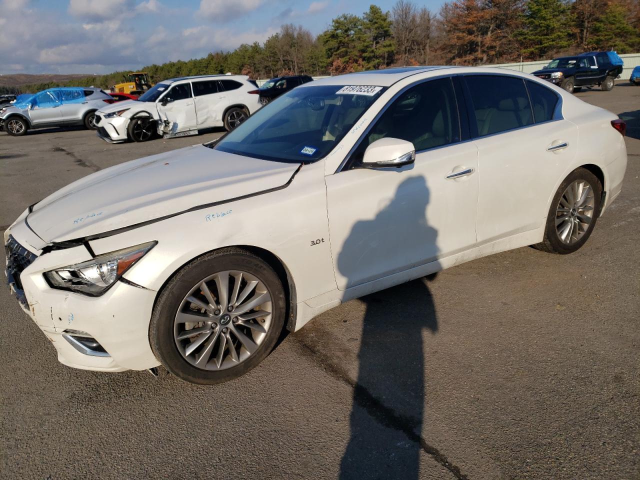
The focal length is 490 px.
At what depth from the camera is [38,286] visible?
2578mm

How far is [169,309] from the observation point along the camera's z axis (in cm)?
261

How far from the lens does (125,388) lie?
294 centimetres

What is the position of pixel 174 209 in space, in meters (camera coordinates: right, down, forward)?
(-0.80, -0.17, 2.71)

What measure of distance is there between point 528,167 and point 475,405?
2115mm

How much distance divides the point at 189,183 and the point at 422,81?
1860 millimetres

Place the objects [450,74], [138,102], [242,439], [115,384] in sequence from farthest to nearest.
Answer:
[138,102]
[450,74]
[115,384]
[242,439]

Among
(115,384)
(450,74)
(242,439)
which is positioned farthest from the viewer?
(450,74)

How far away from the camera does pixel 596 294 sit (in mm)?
3865

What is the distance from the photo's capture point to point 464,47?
52344 mm

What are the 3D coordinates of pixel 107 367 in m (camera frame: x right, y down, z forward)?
(-1.16, 0.70, 2.68)

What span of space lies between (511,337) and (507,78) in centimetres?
220

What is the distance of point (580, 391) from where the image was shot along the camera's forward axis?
8.95ft

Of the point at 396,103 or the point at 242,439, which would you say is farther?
the point at 396,103

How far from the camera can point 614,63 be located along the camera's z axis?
24672 mm

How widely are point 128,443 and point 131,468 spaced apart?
190mm

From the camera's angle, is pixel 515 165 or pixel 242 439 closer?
pixel 242 439

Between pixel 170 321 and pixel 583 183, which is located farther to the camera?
pixel 583 183

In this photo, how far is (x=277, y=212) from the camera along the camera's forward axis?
113 inches

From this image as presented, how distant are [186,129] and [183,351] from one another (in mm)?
12857

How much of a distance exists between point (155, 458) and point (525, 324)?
2541 millimetres

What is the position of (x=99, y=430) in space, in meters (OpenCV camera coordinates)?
(-1.17, 1.00, 2.60)

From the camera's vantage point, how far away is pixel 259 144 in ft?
12.3
